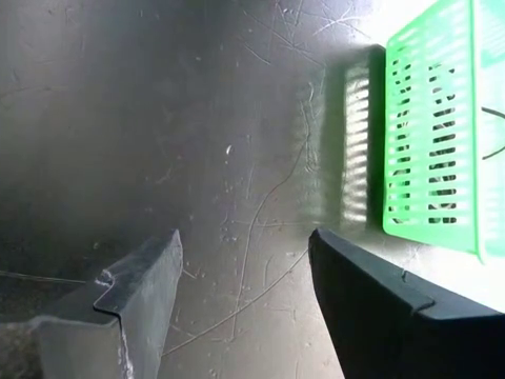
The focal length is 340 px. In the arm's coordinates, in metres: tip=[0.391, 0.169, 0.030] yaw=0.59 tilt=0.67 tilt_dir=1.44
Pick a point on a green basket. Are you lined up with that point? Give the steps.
Green basket: pixel (467, 125)
Where the gripper would land if lowered vertically: (204, 245)
Error right in the picture ≈ 0.116 m
Error up in the picture ≈ 0.056 m
Picture right, in the arm's axes = (cos(yaw), sin(yaw)) = (cos(0.59), sin(0.59)) = (0.831, 0.556)
Picture up, in the arm's axes = (-sin(yaw), cos(yaw)) = (-0.556, 0.831)
Move = error right × picture right + error up × picture up = 0.116 × (0.831, 0.556) + 0.056 × (-0.556, 0.831) = (0.065, 0.111) m
Target = tip + move = (0.391, 0.169) + (0.065, 0.111) = (0.456, 0.280) m
Length of the move = √(0.065² + 0.111²) = 0.129 m
Lined up (within 0.02 m)? 0.129 ≥ 0.02, so no
